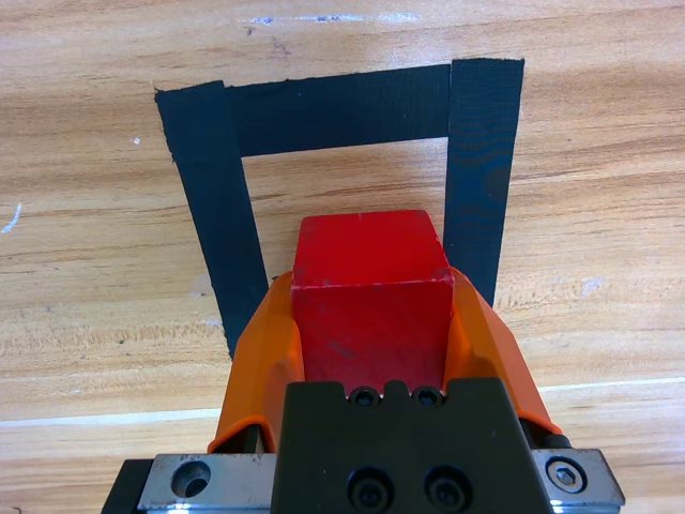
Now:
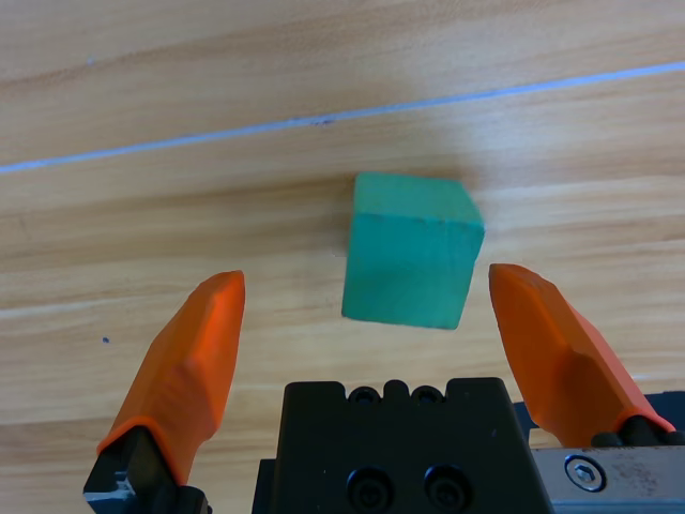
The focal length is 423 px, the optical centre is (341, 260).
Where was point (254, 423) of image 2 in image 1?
out of view
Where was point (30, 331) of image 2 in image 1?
out of view
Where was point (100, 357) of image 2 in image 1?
out of view
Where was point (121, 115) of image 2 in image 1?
out of view
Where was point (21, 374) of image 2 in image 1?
out of view
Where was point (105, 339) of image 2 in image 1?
out of view
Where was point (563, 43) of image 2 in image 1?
out of view
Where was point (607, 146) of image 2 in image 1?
out of view
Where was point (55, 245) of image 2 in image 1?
out of view
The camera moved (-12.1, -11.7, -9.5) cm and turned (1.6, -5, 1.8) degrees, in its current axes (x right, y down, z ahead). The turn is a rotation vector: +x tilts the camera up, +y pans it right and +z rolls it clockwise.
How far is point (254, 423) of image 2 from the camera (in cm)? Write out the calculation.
Match in image 1: out of view, so can't triangulate
Estimated depth ≈ 23.4 cm
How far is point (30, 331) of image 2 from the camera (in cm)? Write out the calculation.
Match in image 1: out of view, so can't triangulate
Estimated depth ≈ 20.9 cm
